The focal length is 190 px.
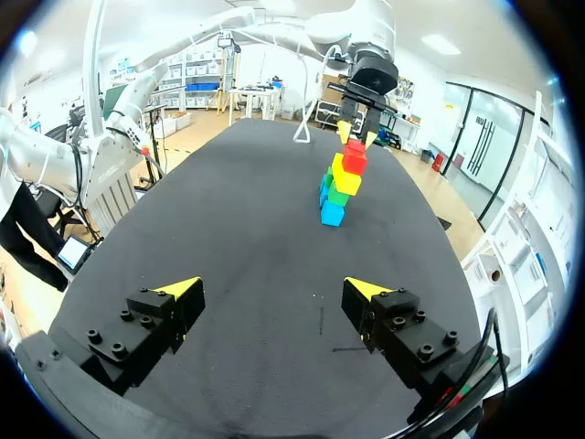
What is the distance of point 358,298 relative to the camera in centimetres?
7.7

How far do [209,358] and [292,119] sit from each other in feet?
15.028

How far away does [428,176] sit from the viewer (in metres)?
2.837

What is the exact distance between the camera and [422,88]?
2.923 meters

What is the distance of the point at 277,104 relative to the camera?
12.066ft

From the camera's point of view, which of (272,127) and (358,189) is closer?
(358,189)

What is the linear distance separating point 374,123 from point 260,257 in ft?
0.962

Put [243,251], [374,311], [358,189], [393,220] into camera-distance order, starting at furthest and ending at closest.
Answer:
[358,189] > [393,220] > [243,251] > [374,311]

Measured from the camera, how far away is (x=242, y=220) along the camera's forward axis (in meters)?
0.295

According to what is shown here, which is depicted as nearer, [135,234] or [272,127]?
[135,234]

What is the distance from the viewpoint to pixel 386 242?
29.6 centimetres

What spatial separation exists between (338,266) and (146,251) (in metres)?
0.270

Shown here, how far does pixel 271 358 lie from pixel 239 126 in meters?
0.715

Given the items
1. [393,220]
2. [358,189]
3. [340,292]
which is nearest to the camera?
[340,292]

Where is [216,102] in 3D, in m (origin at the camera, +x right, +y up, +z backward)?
(-1.601, 2.753, -4.060)

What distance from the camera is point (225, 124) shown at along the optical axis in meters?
3.204

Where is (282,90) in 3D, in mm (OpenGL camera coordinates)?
(52, 2716, -3638)

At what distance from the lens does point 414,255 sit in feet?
0.913

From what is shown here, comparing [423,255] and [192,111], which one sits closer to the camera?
[423,255]

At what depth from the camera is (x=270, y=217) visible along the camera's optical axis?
1.016 feet

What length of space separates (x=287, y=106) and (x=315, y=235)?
4.371 metres

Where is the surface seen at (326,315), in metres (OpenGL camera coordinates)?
(0.053, -0.117, -0.194)

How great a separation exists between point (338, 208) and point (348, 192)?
0.033 meters
